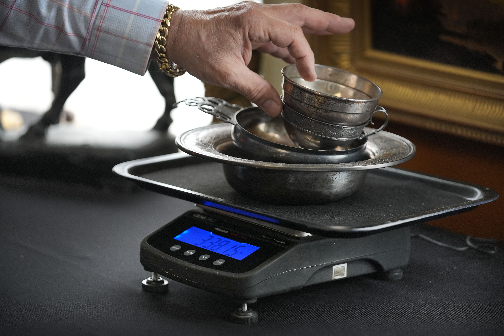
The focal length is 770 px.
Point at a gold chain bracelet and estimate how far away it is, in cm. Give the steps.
Location: (162, 46)
Endpoints: (168, 5), (168, 75)
Size in pixels = 75 − 5 = 70 px
Physical size ≈ 6.6 cm
Depth = focal length × physical size ÷ size in pixels = 770 × 6.6 ÷ 70 = 72.6 cm
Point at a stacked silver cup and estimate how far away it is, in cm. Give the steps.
Location: (329, 108)
Endpoints: (282, 101), (387, 116)
Size in pixels = √((387 − 282)² + (116 − 101)²) = 106 px
Physical size ≈ 9.5 cm
Depth = focal length × physical size ÷ size in pixels = 770 × 9.5 ÷ 106 = 69.0 cm
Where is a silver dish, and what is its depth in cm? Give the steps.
Location: (293, 174)
Endpoints: (178, 146), (410, 158)
Size in pixels = √((410 − 178)² + (158 − 146)²) = 232 px
Physical size ≈ 20.7 cm
Depth = focal length × physical size ÷ size in pixels = 770 × 20.7 ÷ 232 = 68.7 cm
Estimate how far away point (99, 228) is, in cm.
89.7
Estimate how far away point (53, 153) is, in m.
1.068
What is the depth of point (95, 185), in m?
1.057
